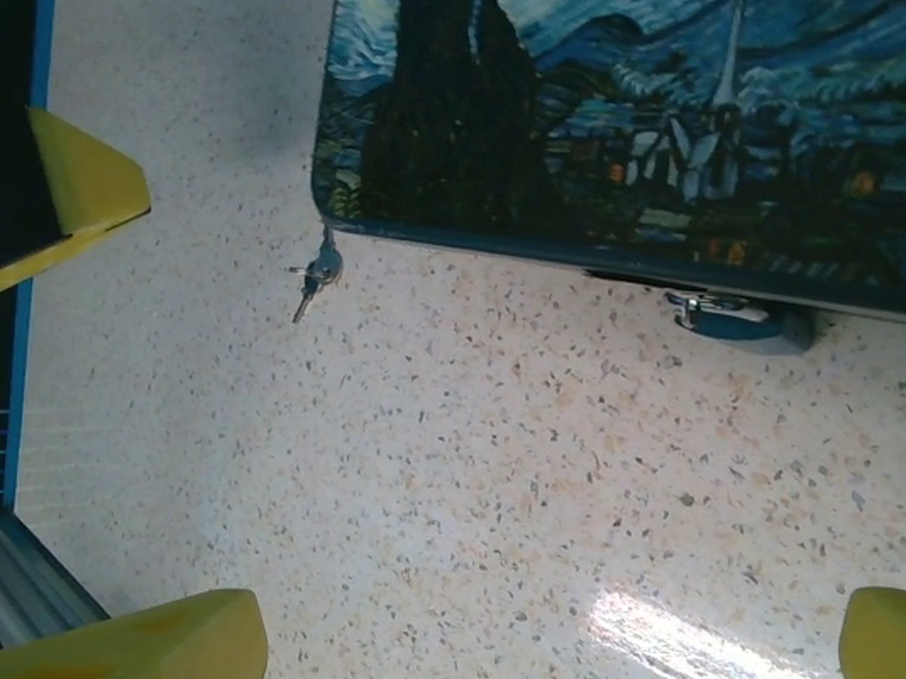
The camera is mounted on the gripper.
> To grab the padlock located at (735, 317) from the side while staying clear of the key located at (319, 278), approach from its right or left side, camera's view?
Right
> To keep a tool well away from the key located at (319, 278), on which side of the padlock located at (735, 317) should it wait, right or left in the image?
Right
